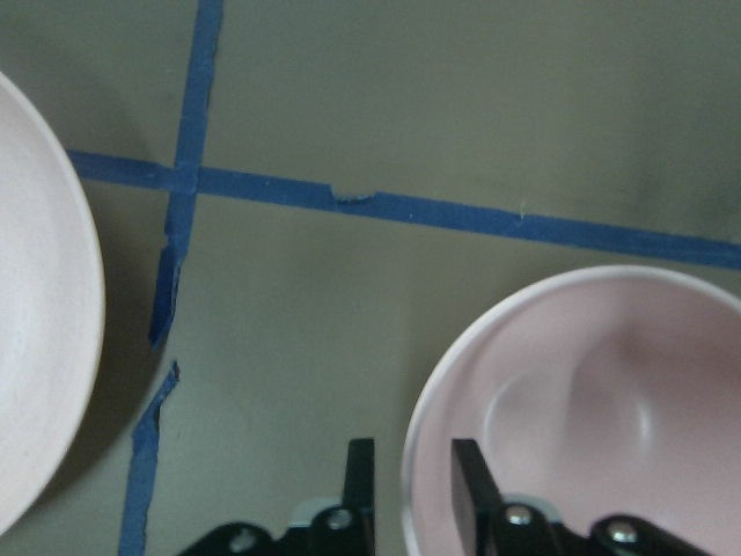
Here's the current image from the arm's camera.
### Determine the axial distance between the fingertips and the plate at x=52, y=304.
around 3cm

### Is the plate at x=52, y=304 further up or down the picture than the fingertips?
up

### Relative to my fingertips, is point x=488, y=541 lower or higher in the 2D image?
lower

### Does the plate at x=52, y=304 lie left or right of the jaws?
left

